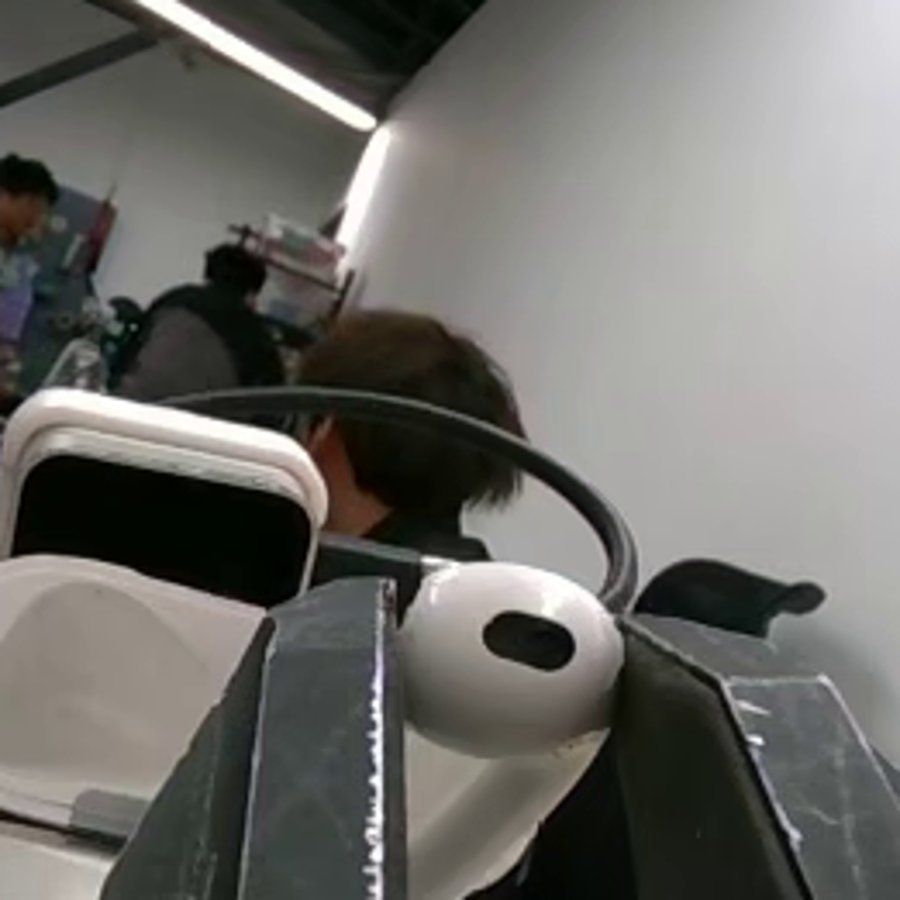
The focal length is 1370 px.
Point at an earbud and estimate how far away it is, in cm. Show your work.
Location: (512, 650)
Edges: (512, 567), (512, 753)
Size in pixels = 753 − 567 = 186 px
Physical size ≈ 1.4 cm
Distance = focal length × physical size ÷ size in pixels = 1370 × 1.4 ÷ 186 = 10.3 cm
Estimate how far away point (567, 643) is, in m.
0.10
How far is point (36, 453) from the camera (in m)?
0.18
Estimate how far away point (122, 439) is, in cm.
18.1
